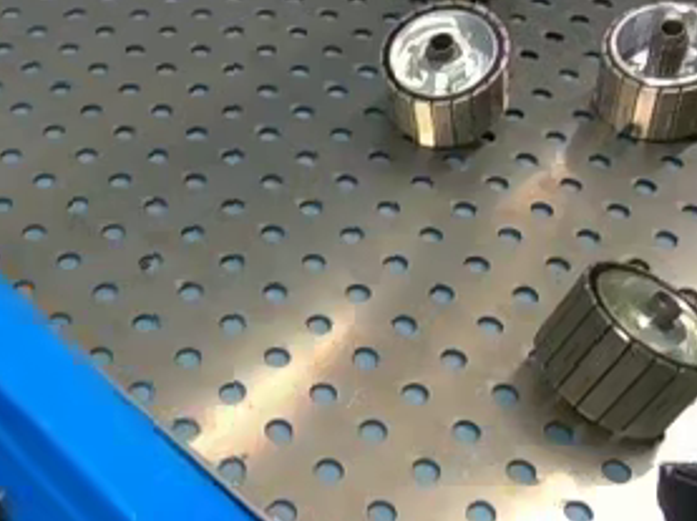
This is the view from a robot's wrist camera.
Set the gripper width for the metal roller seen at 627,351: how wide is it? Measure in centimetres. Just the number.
3.7

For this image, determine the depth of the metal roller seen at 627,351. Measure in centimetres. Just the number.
22.3

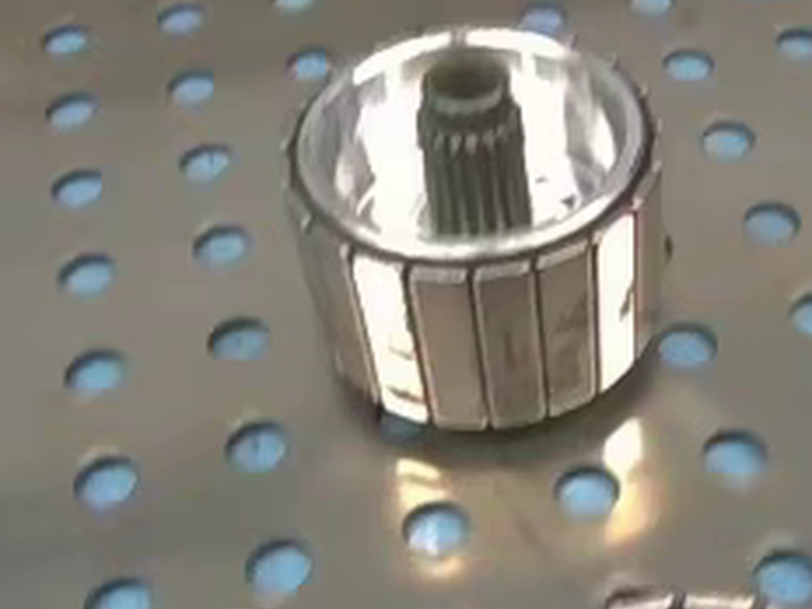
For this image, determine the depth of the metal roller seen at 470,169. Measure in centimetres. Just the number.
15.2

